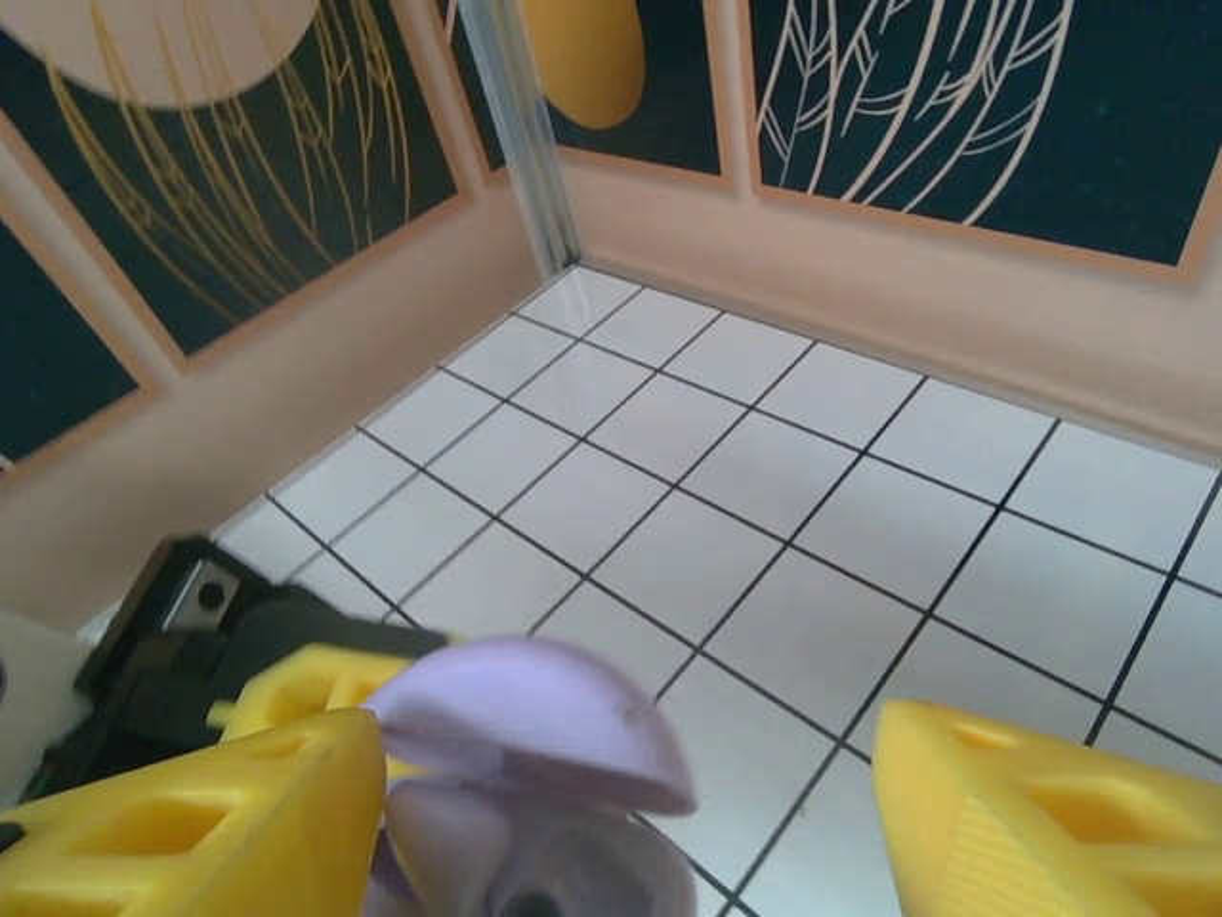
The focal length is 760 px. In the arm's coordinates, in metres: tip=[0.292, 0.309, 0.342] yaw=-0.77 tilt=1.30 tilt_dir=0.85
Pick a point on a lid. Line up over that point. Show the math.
Lid: at (531, 715)
Going straight down, the gripper lands at: (627, 744)
Error right in the picture ≈ -0.011 m
Error up in the picture ≈ 0.002 m
Picture right, in the arm's axes = (cos(yaw), sin(yaw)) = (cos(-0.77), sin(-0.77)) = (0.718, -0.696)
Picture up, in the arm's axes = (-sin(yaw), cos(yaw)) = (0.696, 0.718)
Move = error right · picture right + error up · picture up = -0.011 · (0.718, -0.696) + 0.002 · (0.696, 0.718) = (-0.007, 0.009) m
New position = tip + move = (0.292, 0.309) + (-0.007, 0.009) = (0.285, 0.318) m
Distance to move = √((-0.007)² + 0.009²) = 0.011 m
Lined up before moving (within 0.02 m)? 0.011 < 0.02, so yes
